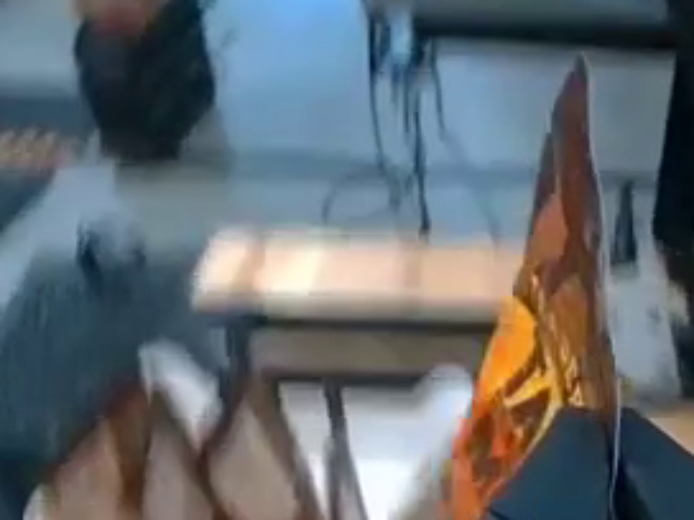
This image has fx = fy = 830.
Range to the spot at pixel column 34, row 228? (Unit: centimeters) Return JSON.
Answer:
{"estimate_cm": 238.6}
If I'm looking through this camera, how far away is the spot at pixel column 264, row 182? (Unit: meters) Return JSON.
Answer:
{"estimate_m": 2.465}
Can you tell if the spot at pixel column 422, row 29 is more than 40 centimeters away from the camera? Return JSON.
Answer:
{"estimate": true}
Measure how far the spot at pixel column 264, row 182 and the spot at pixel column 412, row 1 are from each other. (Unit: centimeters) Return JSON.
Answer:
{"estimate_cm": 172.1}
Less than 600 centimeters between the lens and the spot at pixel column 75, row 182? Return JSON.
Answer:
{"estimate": true}
